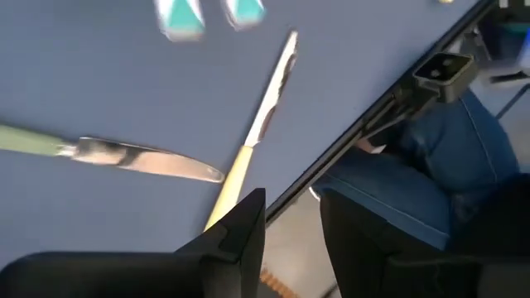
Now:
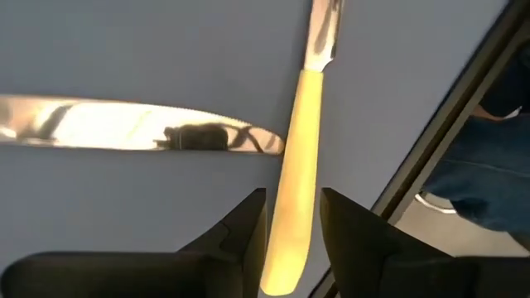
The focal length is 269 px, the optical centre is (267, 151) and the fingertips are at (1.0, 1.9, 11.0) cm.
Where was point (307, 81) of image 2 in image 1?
[244, 151]
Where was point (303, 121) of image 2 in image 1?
[237, 172]
